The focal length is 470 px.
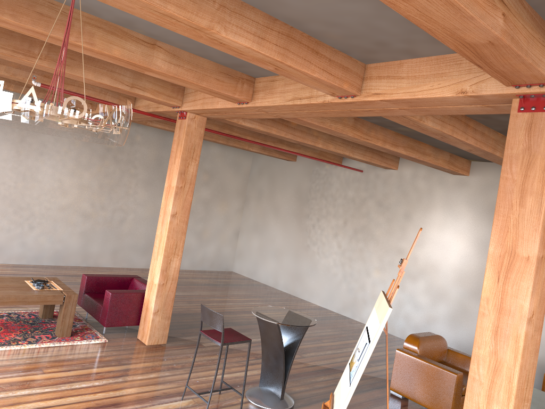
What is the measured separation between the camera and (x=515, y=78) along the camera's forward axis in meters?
2.82

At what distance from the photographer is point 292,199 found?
11459mm

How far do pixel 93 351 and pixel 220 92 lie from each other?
3432 millimetres

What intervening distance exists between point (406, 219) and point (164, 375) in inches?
218

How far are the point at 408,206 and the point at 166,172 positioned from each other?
18.5ft

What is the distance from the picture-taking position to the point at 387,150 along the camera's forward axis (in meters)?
6.88

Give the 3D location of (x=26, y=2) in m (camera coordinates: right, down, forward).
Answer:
(-1.85, -1.36, 3.55)

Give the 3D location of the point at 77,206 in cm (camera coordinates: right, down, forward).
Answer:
(-412, 51, 996)

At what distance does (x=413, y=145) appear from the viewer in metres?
7.05

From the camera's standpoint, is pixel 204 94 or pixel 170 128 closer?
pixel 204 94

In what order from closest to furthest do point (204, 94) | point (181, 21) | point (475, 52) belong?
point (475, 52)
point (181, 21)
point (204, 94)

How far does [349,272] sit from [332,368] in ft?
11.6

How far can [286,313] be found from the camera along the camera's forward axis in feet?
17.2

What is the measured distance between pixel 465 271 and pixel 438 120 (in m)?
4.28

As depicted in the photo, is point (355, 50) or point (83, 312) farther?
point (83, 312)

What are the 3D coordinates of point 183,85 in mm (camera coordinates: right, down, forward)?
(-895, -975, 4732)

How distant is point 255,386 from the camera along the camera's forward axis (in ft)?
17.3

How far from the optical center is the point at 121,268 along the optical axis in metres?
10.7

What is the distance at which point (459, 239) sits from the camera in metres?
8.20

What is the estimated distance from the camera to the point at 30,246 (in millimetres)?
9423

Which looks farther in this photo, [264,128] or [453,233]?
[453,233]

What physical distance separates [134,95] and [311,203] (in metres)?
5.98

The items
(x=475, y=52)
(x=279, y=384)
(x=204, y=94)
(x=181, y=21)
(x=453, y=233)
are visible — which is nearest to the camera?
(x=475, y=52)
